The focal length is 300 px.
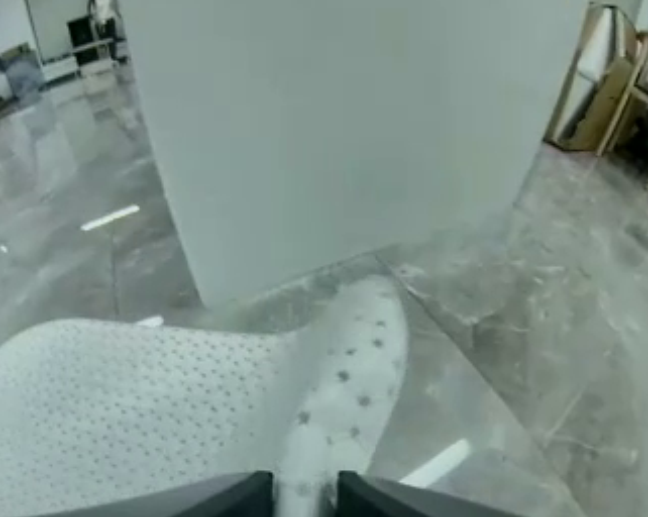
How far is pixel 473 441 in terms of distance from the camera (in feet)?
0.93

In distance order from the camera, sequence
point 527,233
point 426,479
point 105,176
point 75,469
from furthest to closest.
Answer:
point 105,176 → point 527,233 → point 426,479 → point 75,469

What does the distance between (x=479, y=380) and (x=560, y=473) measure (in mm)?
155

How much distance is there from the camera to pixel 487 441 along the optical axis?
0.28 m

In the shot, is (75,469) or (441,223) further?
(441,223)

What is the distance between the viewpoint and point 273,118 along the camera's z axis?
11.64 inches

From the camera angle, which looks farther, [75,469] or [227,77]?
[227,77]

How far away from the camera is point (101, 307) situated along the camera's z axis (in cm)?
40.1

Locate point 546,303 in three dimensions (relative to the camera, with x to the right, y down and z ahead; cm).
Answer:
(38.3, 6.3, 45.8)

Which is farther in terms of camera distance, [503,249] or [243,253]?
[503,249]

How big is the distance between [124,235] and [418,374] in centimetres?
57.8

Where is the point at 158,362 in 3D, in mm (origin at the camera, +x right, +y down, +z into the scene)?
(-148, 88, 237)

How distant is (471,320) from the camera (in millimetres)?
418

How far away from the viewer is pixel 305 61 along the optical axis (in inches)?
10.86

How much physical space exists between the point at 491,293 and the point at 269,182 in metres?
0.38

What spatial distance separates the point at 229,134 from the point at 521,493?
484 mm

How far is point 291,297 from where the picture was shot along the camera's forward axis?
430 mm

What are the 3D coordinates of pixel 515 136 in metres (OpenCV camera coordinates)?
(0.346, -0.234, 0.508)

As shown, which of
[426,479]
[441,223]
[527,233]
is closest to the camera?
[426,479]

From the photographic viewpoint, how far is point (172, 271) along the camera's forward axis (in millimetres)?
464

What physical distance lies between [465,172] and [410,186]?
0.12m

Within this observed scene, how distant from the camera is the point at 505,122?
470 mm

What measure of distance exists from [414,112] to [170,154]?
0.945ft
